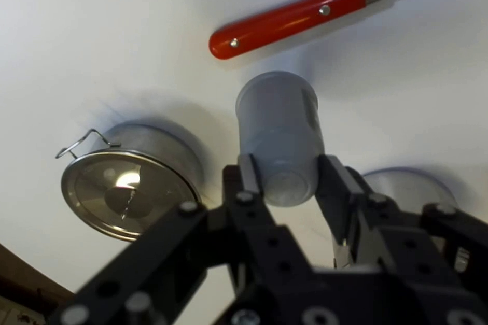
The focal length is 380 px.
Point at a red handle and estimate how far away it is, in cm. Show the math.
Location: (279, 23)
Opposite edges: (282, 7), (292, 34)
Size in pixels = sqrt((292 - 282)^2 + (34 - 7)^2) = 29 px
True size ≈ 1.6 cm
Depth = focal length * true size / size in pixels = 380 * 1.6 / 29 = 21.0 cm
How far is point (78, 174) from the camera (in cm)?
26.4
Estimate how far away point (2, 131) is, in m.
0.300
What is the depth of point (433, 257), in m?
0.093
